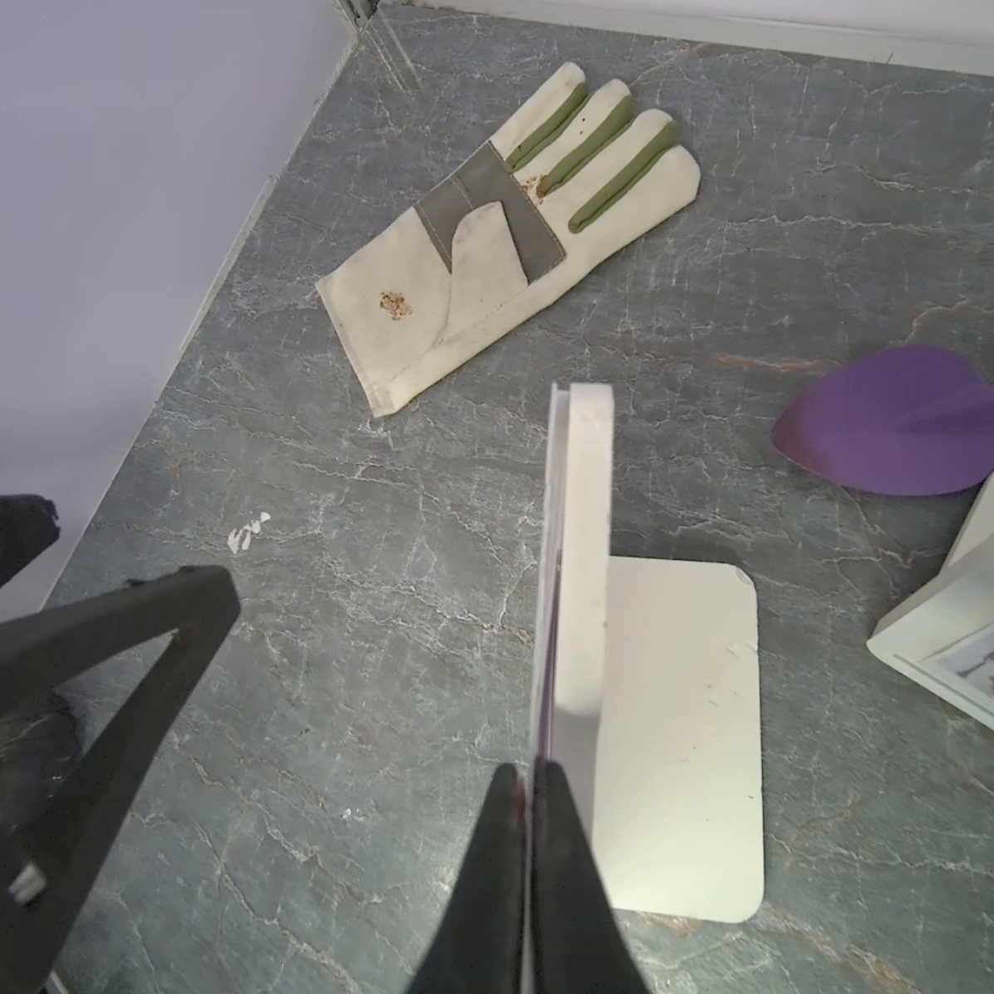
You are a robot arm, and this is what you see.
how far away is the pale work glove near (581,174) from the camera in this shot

362 millimetres.

